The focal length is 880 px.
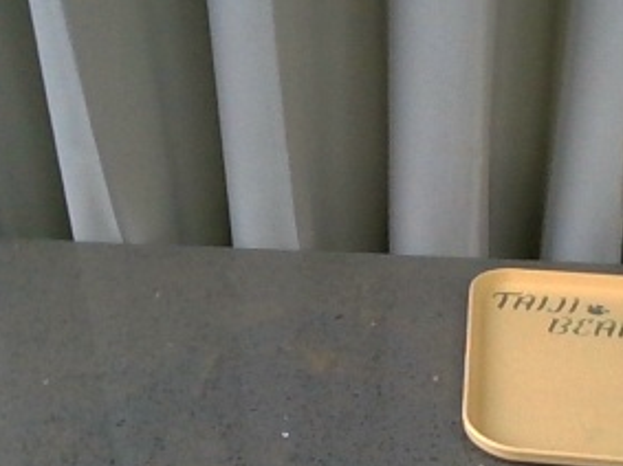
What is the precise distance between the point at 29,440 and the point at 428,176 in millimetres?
353

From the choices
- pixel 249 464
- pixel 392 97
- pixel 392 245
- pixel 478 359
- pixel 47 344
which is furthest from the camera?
pixel 392 245

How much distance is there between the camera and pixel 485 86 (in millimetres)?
653

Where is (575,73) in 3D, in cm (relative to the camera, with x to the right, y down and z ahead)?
(19.3, -11.5, 64.9)

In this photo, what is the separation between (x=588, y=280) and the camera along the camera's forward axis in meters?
0.67

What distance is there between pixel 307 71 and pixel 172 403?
0.27 m

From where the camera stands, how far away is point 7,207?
0.78 metres

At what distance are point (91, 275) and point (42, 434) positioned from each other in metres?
0.22

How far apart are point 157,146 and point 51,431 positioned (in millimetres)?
281

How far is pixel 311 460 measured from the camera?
491 mm

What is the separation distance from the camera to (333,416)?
1.738 ft

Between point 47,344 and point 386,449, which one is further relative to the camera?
point 47,344

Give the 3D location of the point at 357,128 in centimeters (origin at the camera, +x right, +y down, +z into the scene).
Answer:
(3.8, -8.1, 71.8)

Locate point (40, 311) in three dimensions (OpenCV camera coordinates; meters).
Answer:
(-0.203, 0.060, 0.677)

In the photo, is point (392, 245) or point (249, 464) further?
point (392, 245)

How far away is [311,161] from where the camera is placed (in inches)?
27.69

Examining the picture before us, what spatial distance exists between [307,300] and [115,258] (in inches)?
7.16

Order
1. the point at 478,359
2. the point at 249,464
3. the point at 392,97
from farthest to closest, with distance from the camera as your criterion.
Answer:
the point at 392,97 → the point at 478,359 → the point at 249,464

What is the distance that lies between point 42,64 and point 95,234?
15.0 centimetres

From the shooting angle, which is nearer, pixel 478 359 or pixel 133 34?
pixel 478 359

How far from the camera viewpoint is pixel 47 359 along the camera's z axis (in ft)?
2.00

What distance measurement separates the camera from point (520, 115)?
0.69 m

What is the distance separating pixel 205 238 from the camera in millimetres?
792
